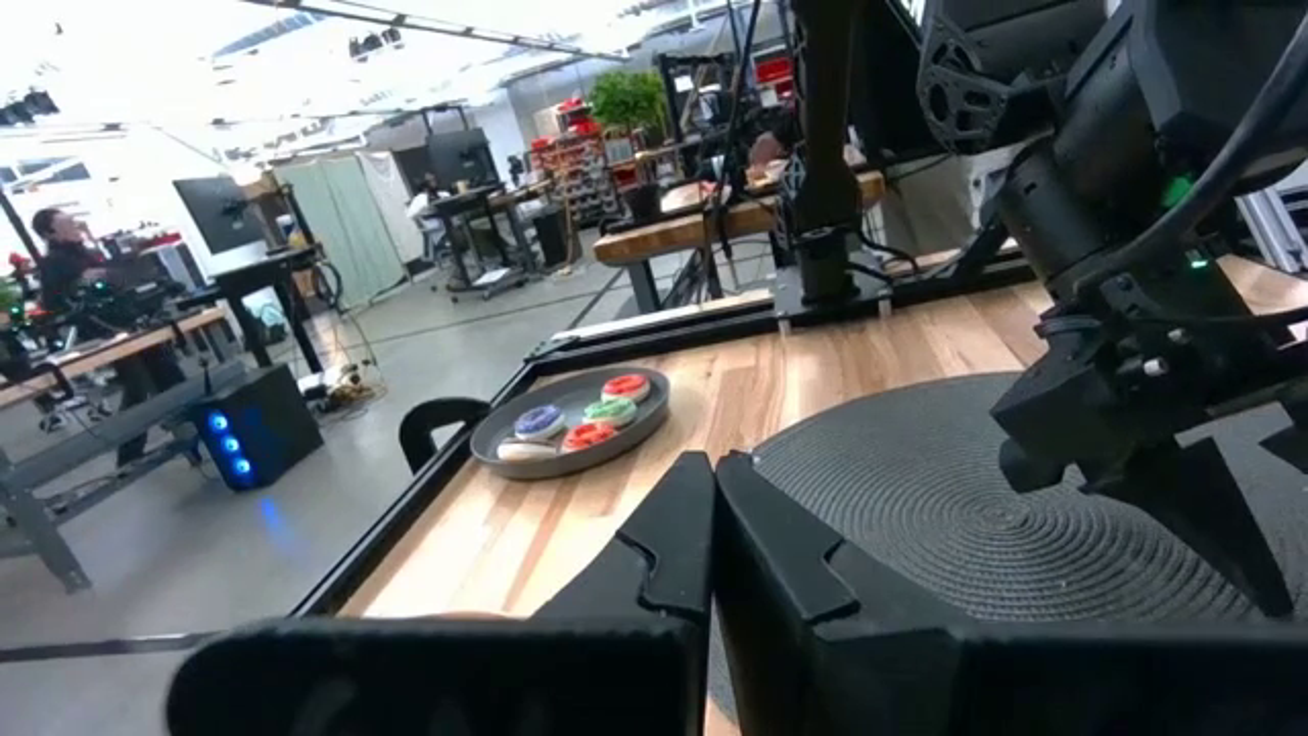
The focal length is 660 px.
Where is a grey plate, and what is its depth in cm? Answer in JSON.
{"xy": [575, 391], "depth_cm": 73.8}
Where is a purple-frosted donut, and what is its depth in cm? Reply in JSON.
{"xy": [538, 426], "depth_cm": 63.1}
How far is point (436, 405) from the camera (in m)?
0.709
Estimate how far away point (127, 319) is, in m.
3.112
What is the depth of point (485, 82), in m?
5.171
